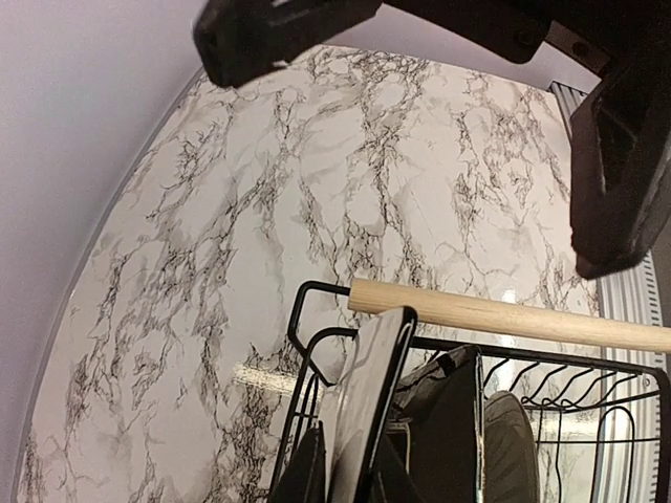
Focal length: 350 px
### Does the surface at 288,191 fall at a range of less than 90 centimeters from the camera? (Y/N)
Y

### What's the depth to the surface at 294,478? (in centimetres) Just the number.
6.6

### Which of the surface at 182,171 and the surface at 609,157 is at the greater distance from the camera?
surface at 182,171

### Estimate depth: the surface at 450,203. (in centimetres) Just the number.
45.1

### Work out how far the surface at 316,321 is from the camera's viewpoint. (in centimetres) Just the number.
38.2

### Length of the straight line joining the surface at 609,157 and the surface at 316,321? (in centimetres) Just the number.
34.2

